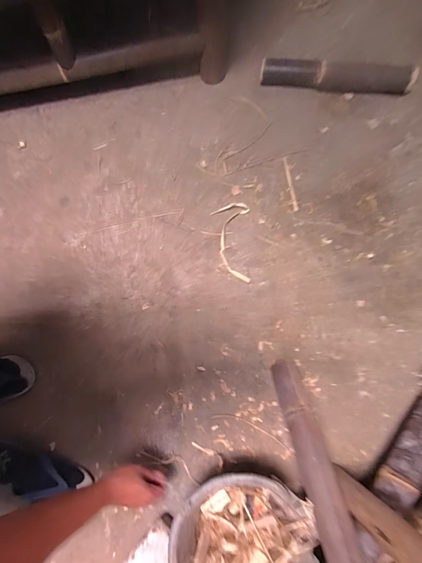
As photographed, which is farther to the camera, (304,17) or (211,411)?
(304,17)

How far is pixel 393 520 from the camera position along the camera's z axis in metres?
0.414

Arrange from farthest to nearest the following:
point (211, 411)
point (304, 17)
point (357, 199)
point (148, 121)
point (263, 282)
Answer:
point (304, 17) → point (148, 121) → point (357, 199) → point (263, 282) → point (211, 411)

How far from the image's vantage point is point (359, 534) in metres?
0.507

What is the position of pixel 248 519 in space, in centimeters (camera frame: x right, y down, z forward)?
(7.2, 47.2, 54.0)

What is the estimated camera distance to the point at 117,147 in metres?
0.974

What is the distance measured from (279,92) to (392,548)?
1.146 m

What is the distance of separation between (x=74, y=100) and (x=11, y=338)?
77.1 centimetres

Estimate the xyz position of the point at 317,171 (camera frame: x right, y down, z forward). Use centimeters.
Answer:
(30.6, -30.8, 96.2)

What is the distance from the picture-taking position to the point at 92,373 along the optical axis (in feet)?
2.408

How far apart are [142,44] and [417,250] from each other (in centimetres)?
93.3

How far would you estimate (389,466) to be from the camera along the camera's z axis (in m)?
0.575

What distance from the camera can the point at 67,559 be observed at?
58.9cm

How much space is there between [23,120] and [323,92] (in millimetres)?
950

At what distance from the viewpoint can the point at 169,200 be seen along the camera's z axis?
92.6 centimetres

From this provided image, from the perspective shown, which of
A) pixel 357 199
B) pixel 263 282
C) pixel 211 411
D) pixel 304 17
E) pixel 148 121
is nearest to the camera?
pixel 211 411

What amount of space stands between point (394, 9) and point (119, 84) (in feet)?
3.123

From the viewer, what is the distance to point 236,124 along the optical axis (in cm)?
100.6

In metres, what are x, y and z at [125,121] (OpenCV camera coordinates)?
(-0.278, -0.491, 1.015)

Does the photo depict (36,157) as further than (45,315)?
Yes

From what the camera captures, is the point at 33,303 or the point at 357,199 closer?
the point at 33,303

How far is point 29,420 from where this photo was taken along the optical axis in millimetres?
694

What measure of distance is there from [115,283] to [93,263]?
0.278 ft
